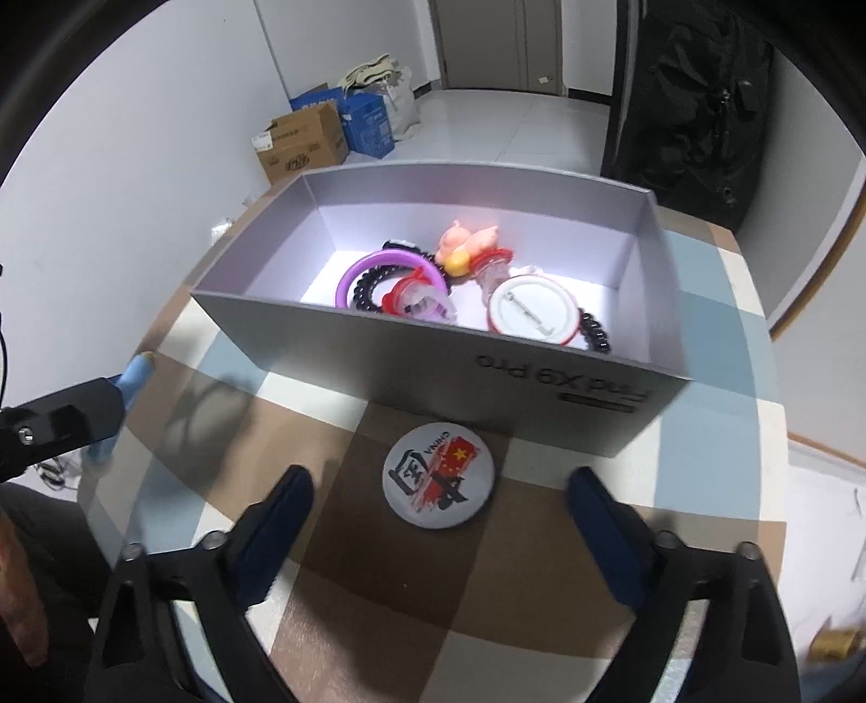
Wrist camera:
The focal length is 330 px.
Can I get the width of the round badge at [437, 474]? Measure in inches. 1.7
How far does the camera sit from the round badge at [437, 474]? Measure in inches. 4.7
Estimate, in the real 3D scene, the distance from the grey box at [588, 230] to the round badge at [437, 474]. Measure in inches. 5.0
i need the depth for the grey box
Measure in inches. 5.3
